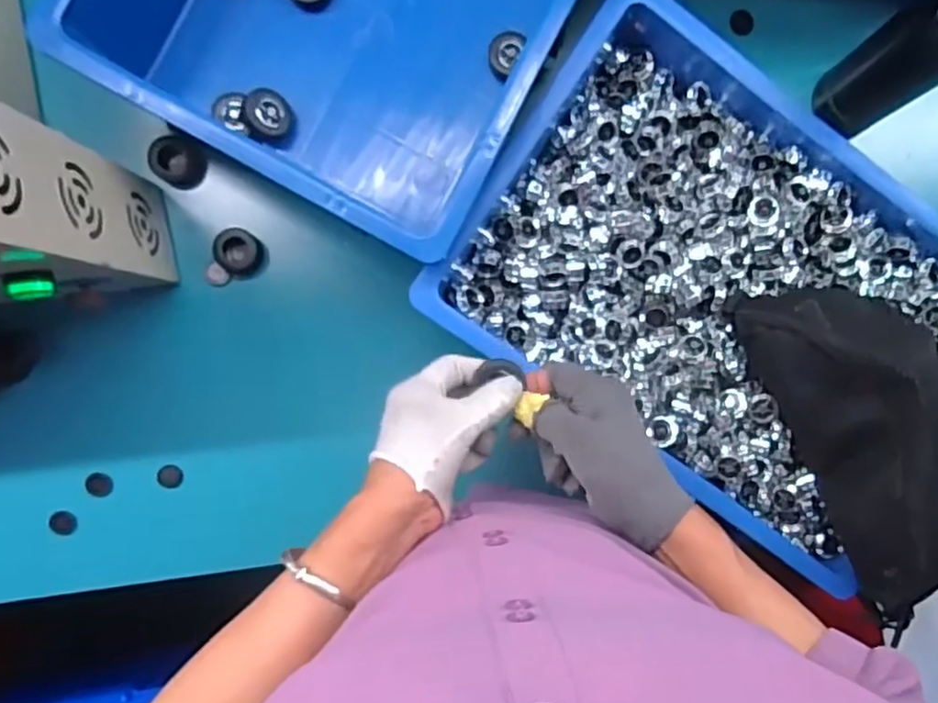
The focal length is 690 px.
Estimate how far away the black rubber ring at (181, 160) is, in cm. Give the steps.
Opposite edges: (149, 145), (205, 176)
Actual size ≈ 5.5 cm
Apparent size = √((205 − 149)² + (176 − 145)²) = 64 px
Depth = focal length × actual size ÷ apparent size = 690 × 5.5 ÷ 64 = 59.3 cm
